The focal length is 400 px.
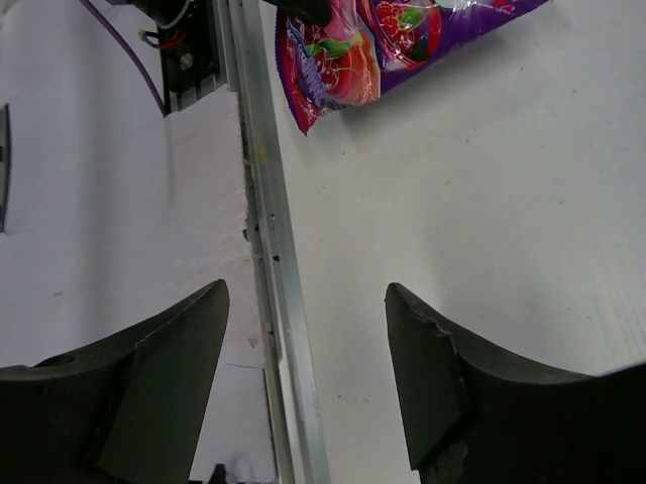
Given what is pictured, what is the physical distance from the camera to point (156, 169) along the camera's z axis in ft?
1.495

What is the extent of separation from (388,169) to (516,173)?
0.297ft

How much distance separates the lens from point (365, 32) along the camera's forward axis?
250 mm

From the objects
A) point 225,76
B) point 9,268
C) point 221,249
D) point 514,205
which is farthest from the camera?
point 9,268

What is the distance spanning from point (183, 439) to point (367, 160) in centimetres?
25.3

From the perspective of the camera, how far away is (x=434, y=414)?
8.8 cm

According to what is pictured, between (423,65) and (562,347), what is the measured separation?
0.191 meters

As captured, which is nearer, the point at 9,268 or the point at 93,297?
the point at 93,297

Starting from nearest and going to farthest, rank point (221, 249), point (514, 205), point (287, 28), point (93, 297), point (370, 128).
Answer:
1. point (514, 205)
2. point (287, 28)
3. point (370, 128)
4. point (221, 249)
5. point (93, 297)

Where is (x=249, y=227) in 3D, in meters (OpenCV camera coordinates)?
(-0.068, -0.019, 0.366)

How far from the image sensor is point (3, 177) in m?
0.660

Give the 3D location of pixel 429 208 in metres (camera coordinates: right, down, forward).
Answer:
(0.076, -0.029, 0.284)

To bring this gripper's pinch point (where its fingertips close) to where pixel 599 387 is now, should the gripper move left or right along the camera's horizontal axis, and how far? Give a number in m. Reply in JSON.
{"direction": "right", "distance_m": 0.035}

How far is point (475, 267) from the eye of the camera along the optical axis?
10.32 inches

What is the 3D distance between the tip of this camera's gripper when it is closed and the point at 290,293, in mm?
193

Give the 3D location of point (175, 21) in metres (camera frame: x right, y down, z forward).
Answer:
(-0.166, -0.254, 0.438)

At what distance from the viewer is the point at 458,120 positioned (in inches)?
11.09

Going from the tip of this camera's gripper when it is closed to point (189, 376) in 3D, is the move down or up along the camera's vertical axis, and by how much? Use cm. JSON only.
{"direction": "down", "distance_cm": 1.9}

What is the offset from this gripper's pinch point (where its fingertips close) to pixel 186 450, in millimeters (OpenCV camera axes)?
(-31, 39, -43)

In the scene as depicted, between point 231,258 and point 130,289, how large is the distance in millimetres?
160

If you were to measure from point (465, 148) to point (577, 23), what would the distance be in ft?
0.332

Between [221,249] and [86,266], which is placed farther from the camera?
[86,266]

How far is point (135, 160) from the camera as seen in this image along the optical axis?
48.1cm

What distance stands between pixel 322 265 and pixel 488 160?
0.145 metres

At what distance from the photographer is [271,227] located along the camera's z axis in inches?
14.26

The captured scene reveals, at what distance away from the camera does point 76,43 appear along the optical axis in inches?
23.83

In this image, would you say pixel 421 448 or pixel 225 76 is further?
pixel 225 76
